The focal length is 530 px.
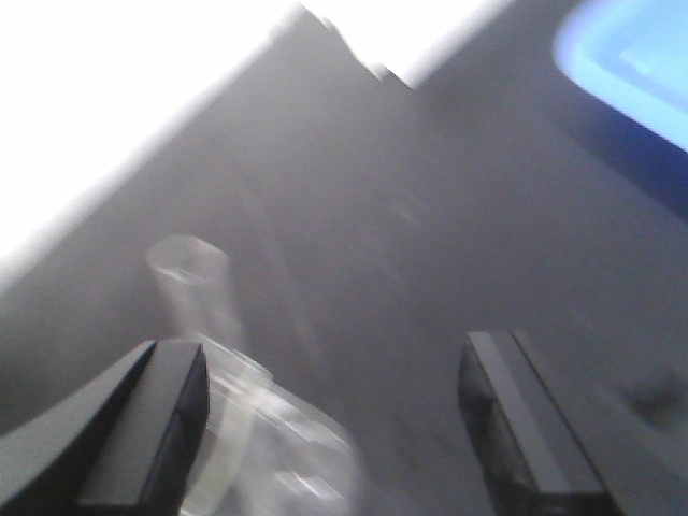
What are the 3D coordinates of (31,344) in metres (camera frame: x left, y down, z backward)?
(0.314, 0.114, -0.562)

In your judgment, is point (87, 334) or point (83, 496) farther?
point (87, 334)

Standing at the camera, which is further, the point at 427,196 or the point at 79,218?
the point at 79,218

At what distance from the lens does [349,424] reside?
298mm

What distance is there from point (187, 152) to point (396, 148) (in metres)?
0.329

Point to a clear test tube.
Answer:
[196,282]

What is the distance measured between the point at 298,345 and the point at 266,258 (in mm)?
100

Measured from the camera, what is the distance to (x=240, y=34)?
652 millimetres

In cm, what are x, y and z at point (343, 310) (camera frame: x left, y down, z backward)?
(-0.8, 4.9, -34.9)

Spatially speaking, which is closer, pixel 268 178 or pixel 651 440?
pixel 651 440

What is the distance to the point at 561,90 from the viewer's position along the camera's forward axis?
0.337 metres

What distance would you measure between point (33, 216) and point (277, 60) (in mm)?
374

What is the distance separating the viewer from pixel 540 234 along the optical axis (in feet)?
0.952

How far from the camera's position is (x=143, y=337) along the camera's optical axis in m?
0.475

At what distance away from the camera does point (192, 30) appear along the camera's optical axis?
0.609 meters

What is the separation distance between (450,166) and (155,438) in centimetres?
31.2

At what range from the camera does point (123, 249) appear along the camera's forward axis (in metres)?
0.587

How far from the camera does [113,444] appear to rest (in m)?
0.079
